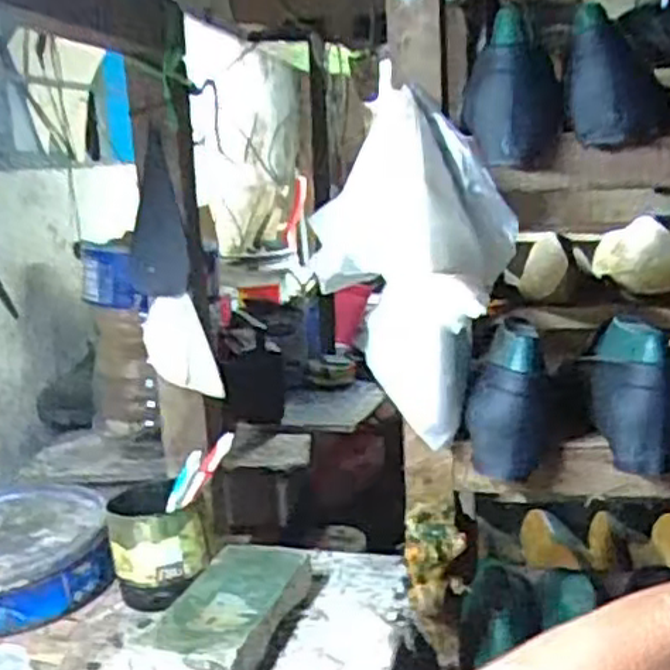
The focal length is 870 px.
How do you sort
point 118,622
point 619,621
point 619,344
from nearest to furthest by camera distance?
point 619,621
point 619,344
point 118,622

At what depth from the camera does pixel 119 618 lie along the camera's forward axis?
794mm

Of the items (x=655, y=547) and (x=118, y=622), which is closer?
(x=118, y=622)

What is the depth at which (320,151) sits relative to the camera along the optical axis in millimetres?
2455

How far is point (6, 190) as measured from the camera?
1.219 meters

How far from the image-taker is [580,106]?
0.638 m

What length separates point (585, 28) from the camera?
64.4 cm

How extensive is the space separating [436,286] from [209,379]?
1.119ft

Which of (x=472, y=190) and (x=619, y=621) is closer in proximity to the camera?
(x=619, y=621)

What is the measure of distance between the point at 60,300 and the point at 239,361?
321mm

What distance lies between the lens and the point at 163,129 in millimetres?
888

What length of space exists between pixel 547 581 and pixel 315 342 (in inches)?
24.00

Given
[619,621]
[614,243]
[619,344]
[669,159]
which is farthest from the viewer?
[614,243]

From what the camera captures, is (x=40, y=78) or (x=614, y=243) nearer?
(x=614, y=243)

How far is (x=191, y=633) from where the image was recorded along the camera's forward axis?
694 mm

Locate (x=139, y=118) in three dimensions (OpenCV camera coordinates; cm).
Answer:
(-19.1, -21.2, 88.2)

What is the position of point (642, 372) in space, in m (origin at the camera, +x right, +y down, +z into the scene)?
(0.236, 0.029, 0.654)

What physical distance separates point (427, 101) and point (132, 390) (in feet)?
2.036

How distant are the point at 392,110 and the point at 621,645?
1.456 feet

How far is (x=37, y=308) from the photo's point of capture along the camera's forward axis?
1.321 m

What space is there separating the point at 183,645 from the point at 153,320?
0.358 m

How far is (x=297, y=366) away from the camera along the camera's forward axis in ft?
4.662

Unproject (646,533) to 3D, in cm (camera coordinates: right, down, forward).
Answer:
(46.7, 29.8, 126.8)
